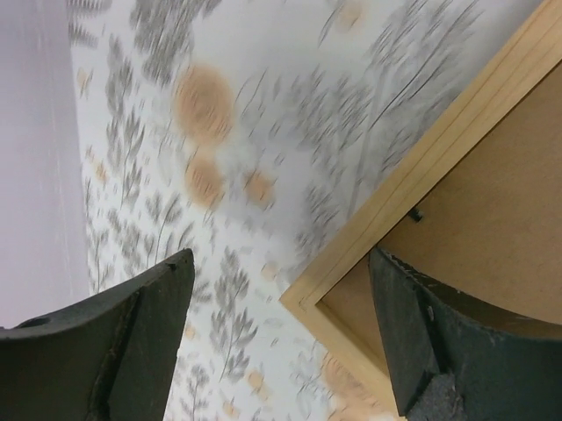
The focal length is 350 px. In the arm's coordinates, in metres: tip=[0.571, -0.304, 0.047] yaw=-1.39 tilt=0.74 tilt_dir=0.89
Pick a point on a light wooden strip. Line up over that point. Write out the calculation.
Light wooden strip: pixel (531, 53)
Where the gripper would land: (312, 233)
Error right in the image: about 0.077 m
Error up in the image: about 0.078 m
Image right, in the arm's axes = (cos(yaw), sin(yaw)) = (cos(-1.39), sin(-1.39)) = (0.180, -0.984)
Image up, in the arm's axes = (-sin(yaw), cos(yaw)) = (0.984, 0.180)
Move = error right * image right + error up * image up = 0.077 * (0.180, -0.984) + 0.078 * (0.984, 0.180) = (0.091, -0.062) m
Goal = tip + move = (0.571, -0.304) + (0.091, -0.062) = (0.662, -0.366) m
Distance to move = sqrt(0.091^2 + (-0.062)^2) = 0.110 m
Lined up to begin with (within 0.02 m)? 0.110 >= 0.02, so no
